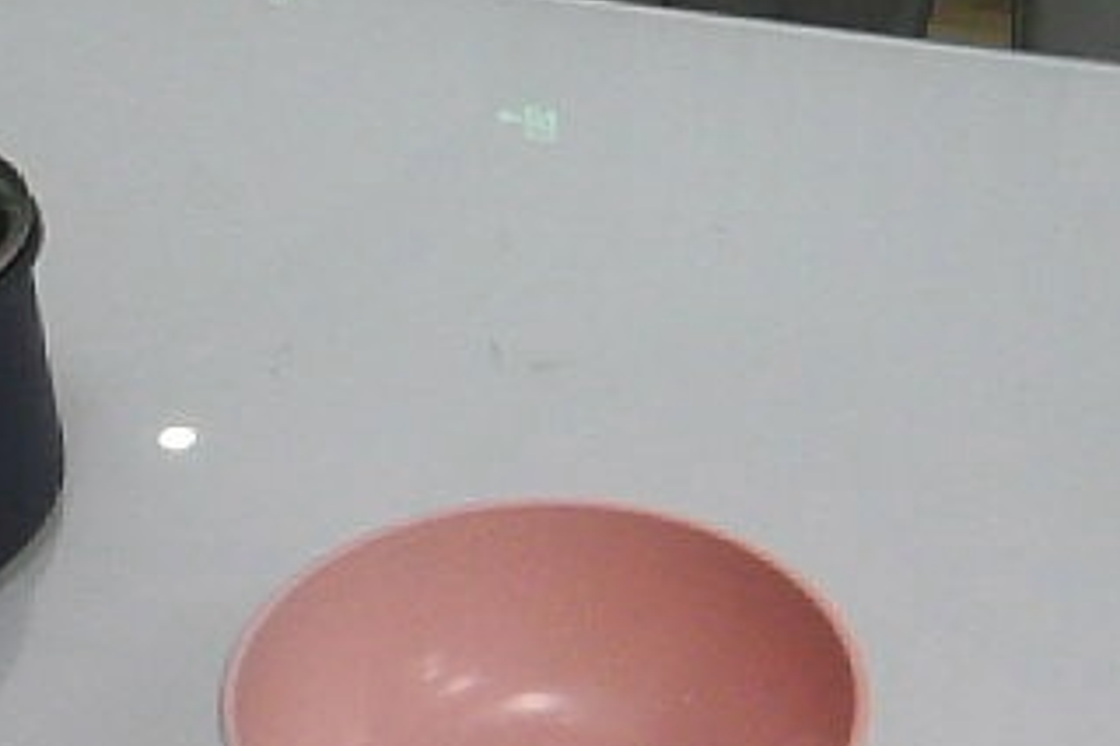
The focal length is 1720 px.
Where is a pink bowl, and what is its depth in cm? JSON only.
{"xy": [589, 684], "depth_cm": 42.3}
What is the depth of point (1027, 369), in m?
0.601
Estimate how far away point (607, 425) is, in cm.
56.7
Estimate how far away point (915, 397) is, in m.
0.584
